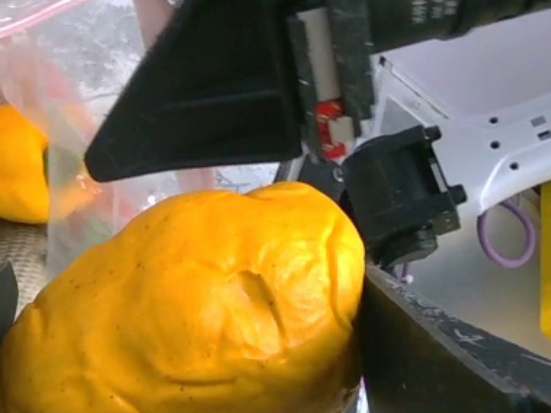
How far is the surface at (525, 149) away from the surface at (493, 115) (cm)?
~3 cm
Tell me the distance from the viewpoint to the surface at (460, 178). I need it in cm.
~44 cm
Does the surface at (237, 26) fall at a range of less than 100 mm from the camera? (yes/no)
no
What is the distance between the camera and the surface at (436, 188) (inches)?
~17 in
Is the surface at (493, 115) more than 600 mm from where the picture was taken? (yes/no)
no
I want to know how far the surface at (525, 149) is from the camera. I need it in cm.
~43 cm
